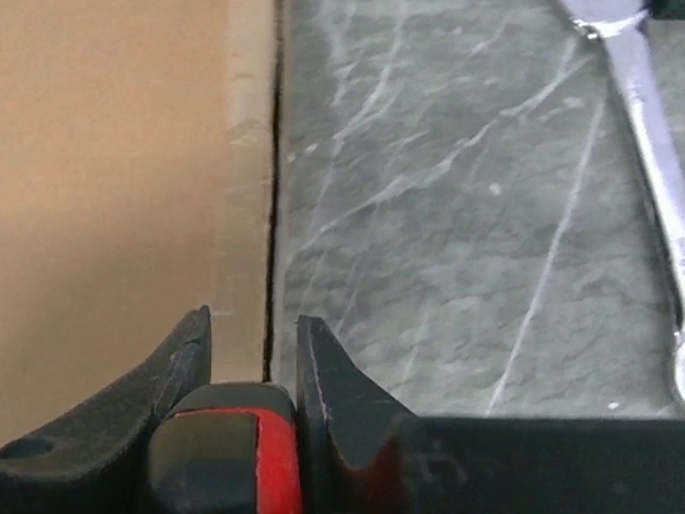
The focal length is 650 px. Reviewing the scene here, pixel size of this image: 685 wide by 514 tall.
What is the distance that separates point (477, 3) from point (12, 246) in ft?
0.751

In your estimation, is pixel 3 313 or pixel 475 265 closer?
pixel 3 313

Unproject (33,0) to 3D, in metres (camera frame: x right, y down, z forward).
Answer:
(-0.112, -0.093, 0.224)

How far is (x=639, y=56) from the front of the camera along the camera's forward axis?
11.95 inches

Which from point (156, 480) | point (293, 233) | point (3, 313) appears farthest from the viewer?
point (293, 233)

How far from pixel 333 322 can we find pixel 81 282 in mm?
113

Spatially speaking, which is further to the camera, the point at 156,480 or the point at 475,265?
the point at 475,265

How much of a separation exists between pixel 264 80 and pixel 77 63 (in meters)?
0.067

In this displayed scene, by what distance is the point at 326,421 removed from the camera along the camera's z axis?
0.085 meters

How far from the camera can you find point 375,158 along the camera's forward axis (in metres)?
0.297

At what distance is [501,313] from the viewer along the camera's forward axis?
29.6 centimetres

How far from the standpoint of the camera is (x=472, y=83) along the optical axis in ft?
0.996

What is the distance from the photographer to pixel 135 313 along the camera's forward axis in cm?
22.0

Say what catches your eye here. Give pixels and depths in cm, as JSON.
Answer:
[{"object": "silver wrench", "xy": [660, 161], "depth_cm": 29.9}]

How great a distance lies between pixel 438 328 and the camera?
0.293 m

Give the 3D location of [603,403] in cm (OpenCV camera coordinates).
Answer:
(11.3, 6.4, 29.6)

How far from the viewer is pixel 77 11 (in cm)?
22.5

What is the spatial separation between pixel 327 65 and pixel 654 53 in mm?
151
